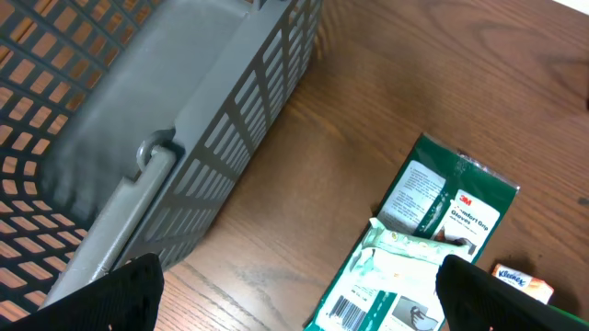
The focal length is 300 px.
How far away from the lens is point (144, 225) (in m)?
0.14

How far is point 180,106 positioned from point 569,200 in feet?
1.75

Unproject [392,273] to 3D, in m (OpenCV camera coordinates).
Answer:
(0.109, 0.123, 0.341)

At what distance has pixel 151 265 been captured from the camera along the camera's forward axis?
94 millimetres

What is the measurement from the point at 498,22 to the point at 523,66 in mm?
78

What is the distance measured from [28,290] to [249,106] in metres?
0.23

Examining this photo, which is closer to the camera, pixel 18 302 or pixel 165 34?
pixel 18 302

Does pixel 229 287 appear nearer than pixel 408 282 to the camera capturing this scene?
No

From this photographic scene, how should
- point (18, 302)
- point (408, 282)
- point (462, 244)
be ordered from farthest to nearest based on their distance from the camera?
point (462, 244)
point (408, 282)
point (18, 302)

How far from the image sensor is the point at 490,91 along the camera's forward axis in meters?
0.42

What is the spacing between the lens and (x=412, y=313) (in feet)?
1.16

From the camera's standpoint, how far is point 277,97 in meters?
0.32

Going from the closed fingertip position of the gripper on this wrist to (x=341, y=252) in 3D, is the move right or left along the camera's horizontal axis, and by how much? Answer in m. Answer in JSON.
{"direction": "right", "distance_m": 0.058}

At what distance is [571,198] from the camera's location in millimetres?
391

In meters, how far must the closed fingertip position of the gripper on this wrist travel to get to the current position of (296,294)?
0.31

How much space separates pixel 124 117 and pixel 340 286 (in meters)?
0.36

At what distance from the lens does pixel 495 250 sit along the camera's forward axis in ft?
1.25

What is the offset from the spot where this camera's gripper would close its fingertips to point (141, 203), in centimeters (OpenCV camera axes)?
(-6.9, -1.7, 3.8)

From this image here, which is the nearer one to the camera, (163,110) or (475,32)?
(163,110)

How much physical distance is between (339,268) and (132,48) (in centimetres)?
41.1

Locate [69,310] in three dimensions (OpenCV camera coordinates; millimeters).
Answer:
(-48, 30, 62)

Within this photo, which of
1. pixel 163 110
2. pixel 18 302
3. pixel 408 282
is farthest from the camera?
pixel 163 110

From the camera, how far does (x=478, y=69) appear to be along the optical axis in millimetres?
432

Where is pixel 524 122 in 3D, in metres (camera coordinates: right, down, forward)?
(0.317, -0.061, 0.414)

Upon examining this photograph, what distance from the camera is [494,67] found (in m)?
0.43

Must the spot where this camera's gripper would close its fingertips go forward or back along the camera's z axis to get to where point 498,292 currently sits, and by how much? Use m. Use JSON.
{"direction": "back", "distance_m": 0.027}

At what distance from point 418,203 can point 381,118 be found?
0.13 m
